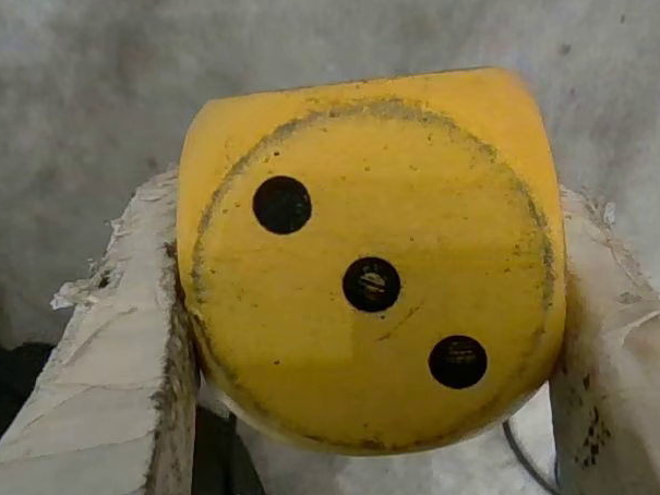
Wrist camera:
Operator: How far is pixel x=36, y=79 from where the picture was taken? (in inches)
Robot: around 18.8 in
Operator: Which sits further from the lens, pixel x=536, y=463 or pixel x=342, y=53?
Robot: pixel x=536, y=463
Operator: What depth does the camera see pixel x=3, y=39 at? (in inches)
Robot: around 18.4 in
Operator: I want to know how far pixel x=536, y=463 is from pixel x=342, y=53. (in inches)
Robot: around 14.2 in
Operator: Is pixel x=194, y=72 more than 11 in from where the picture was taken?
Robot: yes
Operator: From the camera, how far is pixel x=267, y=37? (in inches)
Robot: around 18.4 in
